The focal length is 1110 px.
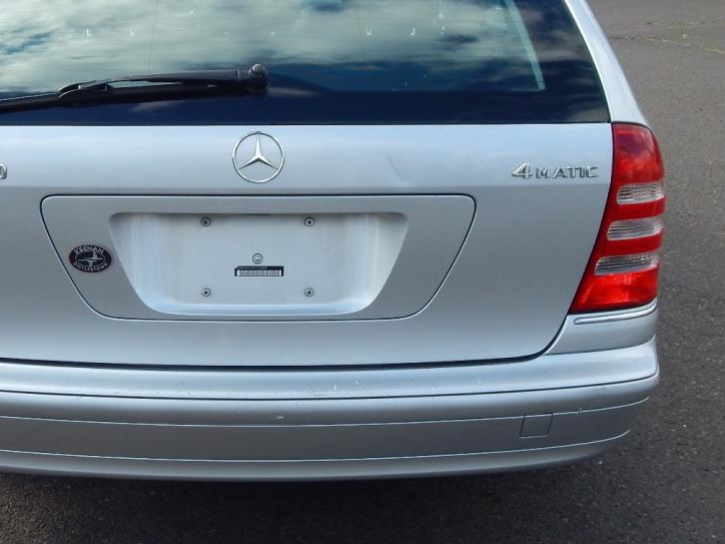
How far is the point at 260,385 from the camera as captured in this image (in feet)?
7.85

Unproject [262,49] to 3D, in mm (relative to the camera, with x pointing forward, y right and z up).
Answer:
(2448, -222, 494)

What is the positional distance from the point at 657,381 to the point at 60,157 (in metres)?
1.44

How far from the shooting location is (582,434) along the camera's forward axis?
102 inches

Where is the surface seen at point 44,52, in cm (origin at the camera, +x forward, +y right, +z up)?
(243, -72, 49)

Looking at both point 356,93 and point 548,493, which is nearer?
point 356,93

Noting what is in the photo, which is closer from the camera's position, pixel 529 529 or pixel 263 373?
pixel 263 373

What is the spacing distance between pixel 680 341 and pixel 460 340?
2.10 m

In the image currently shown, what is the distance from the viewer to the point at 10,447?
7.90 ft

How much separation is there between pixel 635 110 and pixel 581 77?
0.14 m

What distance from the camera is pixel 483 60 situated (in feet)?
8.32

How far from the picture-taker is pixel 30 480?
3.21 m

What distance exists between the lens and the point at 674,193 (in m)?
6.35

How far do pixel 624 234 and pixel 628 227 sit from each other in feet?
0.06

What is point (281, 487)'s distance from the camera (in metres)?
3.23

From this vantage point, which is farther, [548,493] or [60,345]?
[548,493]

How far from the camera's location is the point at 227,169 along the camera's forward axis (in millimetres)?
2293

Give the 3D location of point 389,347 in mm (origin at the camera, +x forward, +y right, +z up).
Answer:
(2464, 56, -166)

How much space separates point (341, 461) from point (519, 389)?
0.42 meters

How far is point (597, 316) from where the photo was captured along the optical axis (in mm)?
2581

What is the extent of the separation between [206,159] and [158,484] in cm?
128
